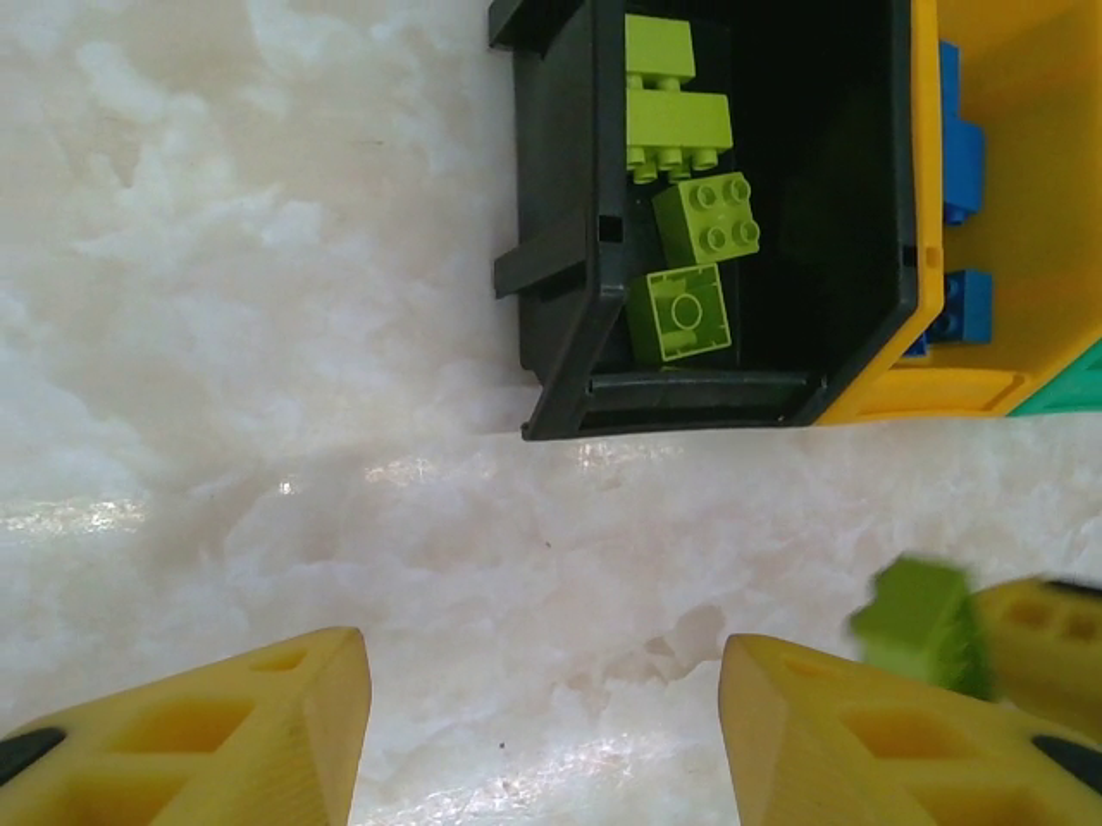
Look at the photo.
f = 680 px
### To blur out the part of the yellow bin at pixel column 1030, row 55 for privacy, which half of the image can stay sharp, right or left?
Left.

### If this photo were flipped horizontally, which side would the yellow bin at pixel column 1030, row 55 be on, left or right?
Left.

